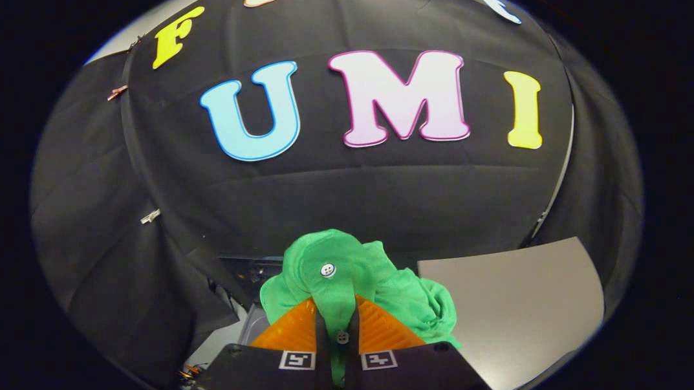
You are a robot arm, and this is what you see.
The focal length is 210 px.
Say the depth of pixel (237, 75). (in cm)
Around 46.1 centimeters.
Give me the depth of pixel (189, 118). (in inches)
Around 20.5 inches.
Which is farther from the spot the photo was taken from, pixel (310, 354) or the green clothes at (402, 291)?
The green clothes at (402, 291).
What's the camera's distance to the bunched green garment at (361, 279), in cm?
Around 13.8 centimeters.
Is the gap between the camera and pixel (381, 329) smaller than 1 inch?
No.
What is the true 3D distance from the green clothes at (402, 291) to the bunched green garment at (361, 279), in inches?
Around 1.3 inches.
